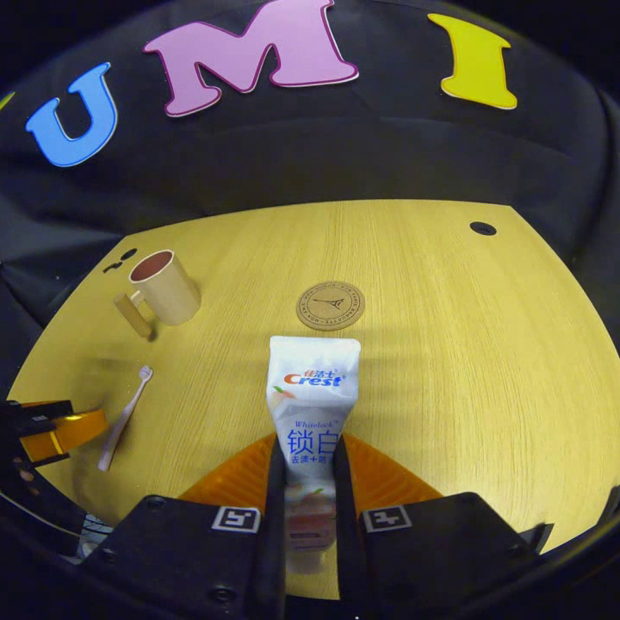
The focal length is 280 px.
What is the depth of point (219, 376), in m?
0.32
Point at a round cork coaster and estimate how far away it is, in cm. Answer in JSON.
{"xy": [331, 305], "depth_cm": 36.4}
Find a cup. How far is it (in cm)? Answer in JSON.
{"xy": [165, 288], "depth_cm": 34.1}
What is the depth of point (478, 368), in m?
0.25
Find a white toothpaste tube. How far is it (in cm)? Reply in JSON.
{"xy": [310, 405], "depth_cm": 11.9}
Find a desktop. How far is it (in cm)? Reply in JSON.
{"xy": [478, 362], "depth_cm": 25.8}
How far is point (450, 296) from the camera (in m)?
0.33
